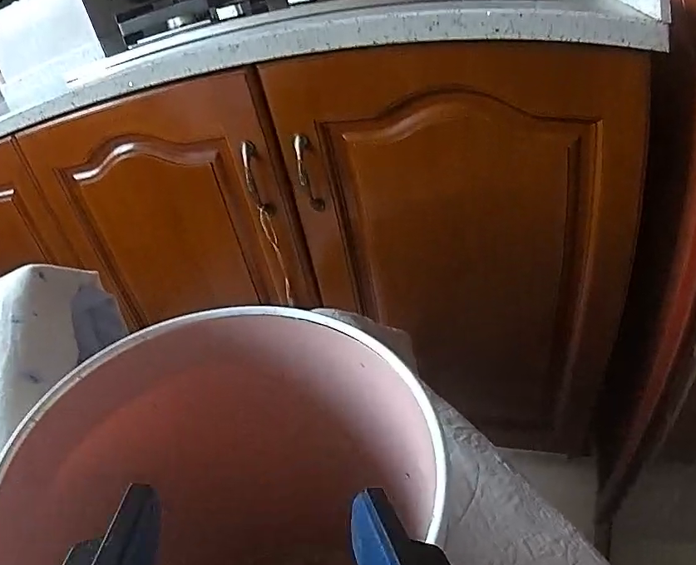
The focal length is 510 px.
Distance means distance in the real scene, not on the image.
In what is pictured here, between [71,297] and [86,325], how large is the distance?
0.032m

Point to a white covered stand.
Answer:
(529, 527)

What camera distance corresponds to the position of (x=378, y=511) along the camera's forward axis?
0.103 m

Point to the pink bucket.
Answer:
(414, 459)

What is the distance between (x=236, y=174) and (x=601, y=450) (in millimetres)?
697

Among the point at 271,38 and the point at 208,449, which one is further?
the point at 271,38

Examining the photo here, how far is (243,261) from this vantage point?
689 millimetres

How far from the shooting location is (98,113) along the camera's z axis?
58.4cm

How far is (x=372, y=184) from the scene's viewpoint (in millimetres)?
582

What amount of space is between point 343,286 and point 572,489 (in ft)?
1.700

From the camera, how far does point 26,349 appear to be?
312mm

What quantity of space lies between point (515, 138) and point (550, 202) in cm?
8.3

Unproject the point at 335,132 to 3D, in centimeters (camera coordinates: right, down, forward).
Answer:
(-0.9, -16.4, 55.1)

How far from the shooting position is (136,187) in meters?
0.648

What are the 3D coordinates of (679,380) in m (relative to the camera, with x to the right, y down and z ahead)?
(0.400, 0.092, 0.518)

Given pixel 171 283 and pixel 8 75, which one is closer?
pixel 171 283

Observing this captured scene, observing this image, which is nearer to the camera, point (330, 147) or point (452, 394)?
point (330, 147)

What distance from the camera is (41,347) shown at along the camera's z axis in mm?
326

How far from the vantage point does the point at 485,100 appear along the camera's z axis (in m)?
0.489
